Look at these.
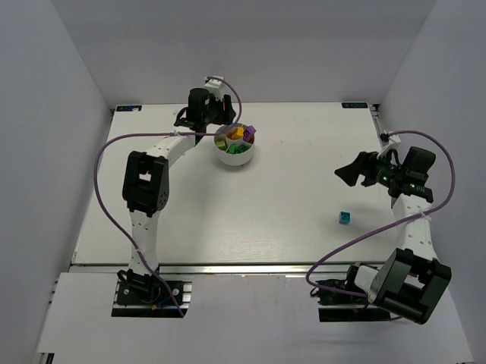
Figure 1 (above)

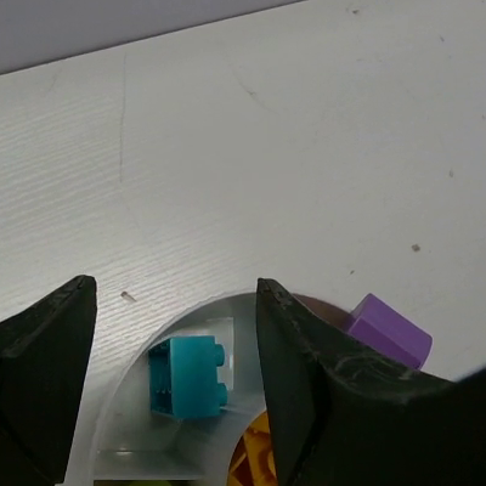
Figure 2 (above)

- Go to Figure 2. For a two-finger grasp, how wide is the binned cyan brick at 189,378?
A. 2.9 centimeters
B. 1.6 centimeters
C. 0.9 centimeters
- A. 2.9 centimeters
